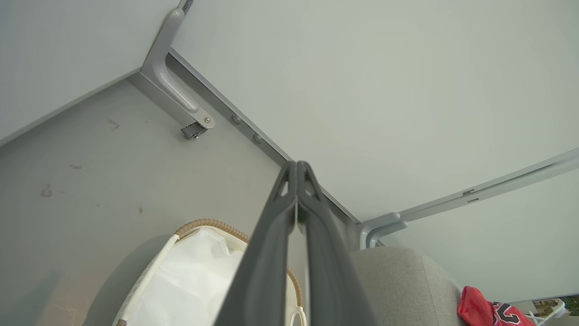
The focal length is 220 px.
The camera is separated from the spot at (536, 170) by 63 centimeters.
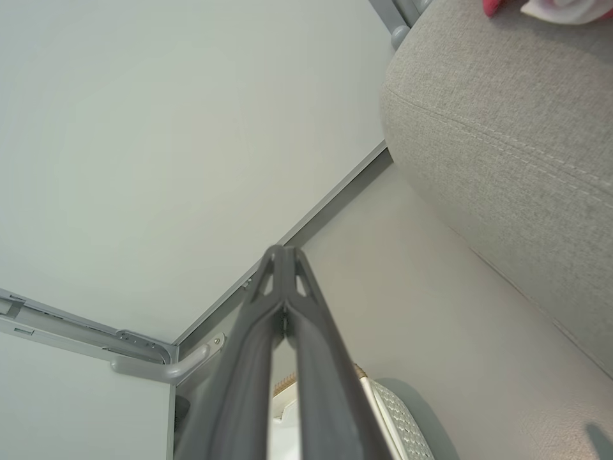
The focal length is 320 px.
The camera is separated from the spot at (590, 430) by 35 centimeters.
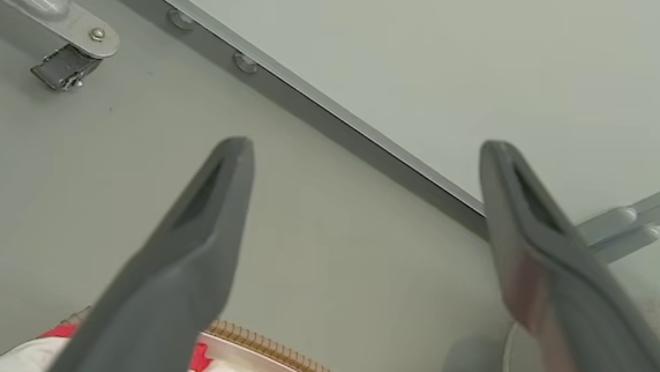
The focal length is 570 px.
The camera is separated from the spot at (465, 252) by 92 centimeters.
